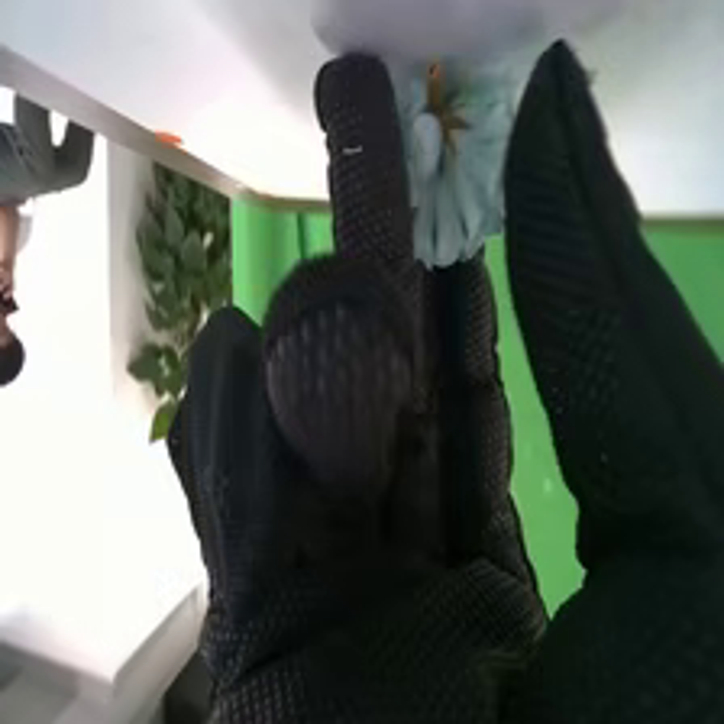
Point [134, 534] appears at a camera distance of 8.8 feet.
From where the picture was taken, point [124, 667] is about 8.6 feet away.
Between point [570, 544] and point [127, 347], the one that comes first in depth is point [570, 544].
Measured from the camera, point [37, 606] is 8.4 feet away.
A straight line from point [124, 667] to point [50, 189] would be 6.4 feet long.
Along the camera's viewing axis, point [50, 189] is 5.7 feet out.
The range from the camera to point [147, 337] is 8.7 feet.
